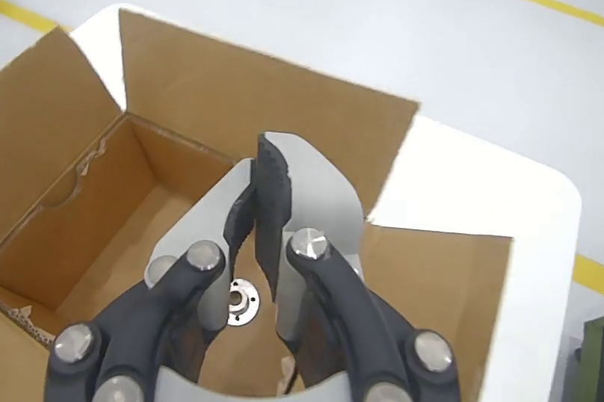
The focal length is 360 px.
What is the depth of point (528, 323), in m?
0.428
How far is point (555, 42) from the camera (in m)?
1.621
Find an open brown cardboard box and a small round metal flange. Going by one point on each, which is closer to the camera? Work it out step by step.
Open brown cardboard box: pixel (214, 78), depth ≈ 35.0 cm
Small round metal flange: pixel (241, 303), depth ≈ 45.5 cm
Comparison: 35.0 < 45.5
Answer: open brown cardboard box
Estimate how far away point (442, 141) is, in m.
0.579
